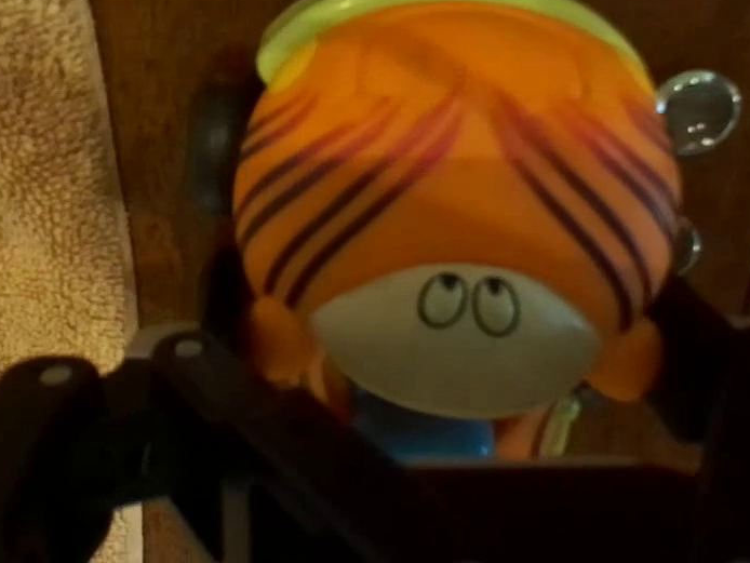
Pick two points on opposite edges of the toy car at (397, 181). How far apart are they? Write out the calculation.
Actual span ~ 8.6 cm
Edge pixels: (219, 87), (645, 313)
Apparent span = sqrt((645 - 219)**2 + (313 - 87)**2) = 482 px
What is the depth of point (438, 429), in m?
0.130
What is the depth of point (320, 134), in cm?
12.5
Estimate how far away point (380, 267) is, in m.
0.122
